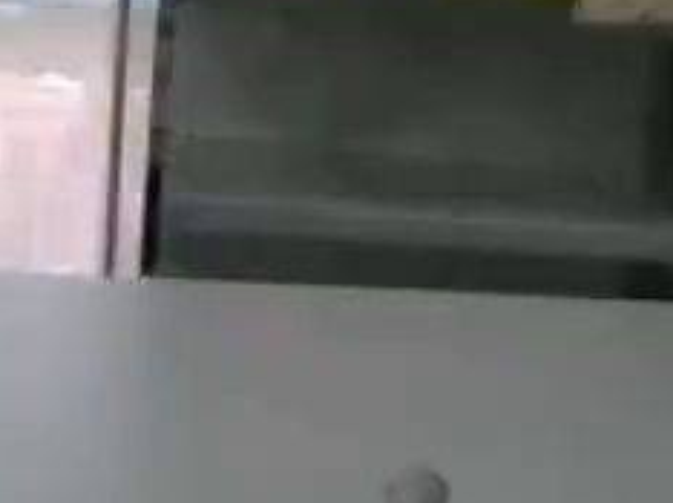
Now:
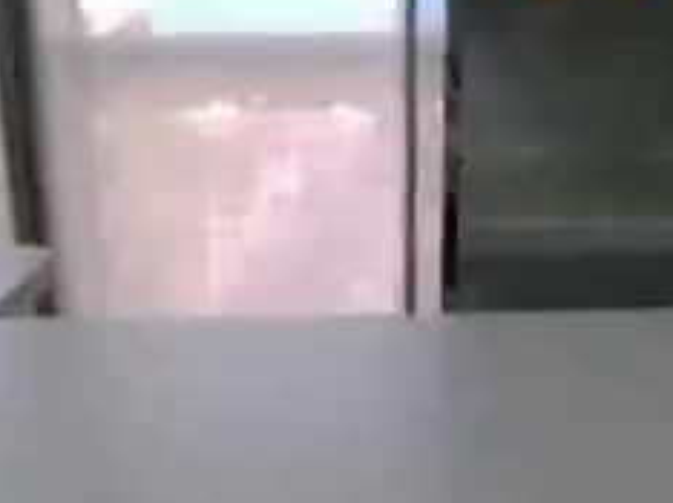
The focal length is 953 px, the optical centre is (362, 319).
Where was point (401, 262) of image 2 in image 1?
[100, 235]
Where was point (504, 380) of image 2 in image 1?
[200, 348]
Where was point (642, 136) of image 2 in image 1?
[352, 129]
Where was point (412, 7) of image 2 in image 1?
out of view
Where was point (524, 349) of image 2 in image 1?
[223, 317]
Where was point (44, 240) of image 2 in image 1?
out of view
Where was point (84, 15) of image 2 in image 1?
out of view
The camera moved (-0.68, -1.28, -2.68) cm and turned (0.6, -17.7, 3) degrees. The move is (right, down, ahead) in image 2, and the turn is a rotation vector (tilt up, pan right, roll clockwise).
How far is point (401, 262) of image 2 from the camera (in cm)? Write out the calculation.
In image 1: (100, 235)
Lens distortion: small
With the camera's turn undone = (100, 235) rotated by (-0.6, 17.7, -3) degrees = (397, 254)
Disparity in y = 254 − 262 = -8 px, too small to triangulate
Estimated depth ≈ 175.3 cm
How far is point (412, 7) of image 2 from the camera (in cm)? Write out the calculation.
In image 1: out of view, so can't triangulate
Estimated depth ≈ 151.9 cm
